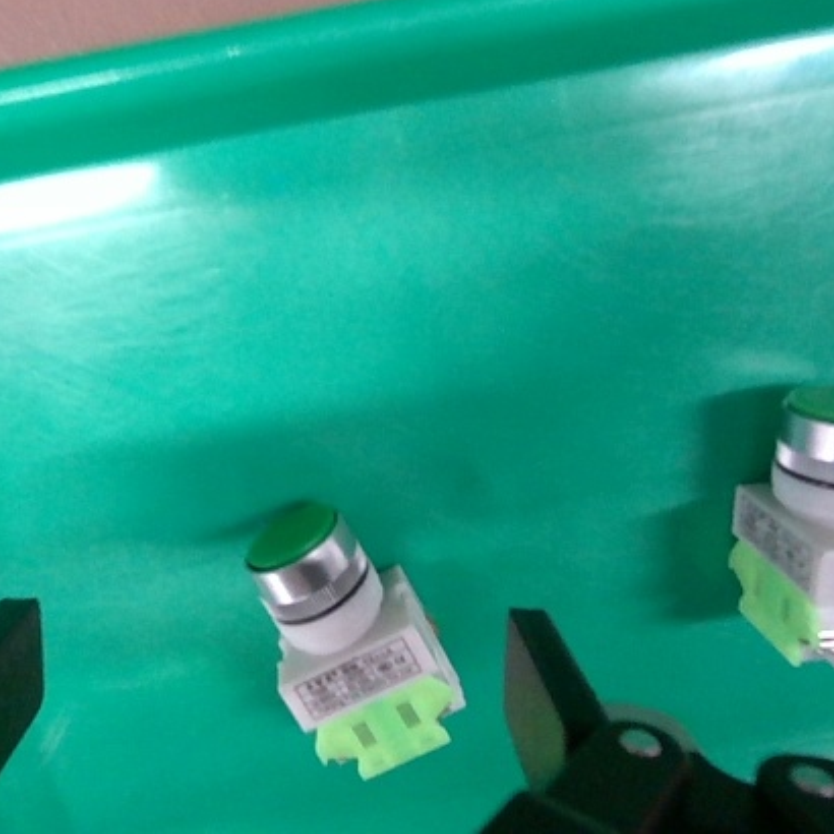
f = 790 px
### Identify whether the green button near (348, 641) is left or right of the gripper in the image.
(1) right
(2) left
(1) right

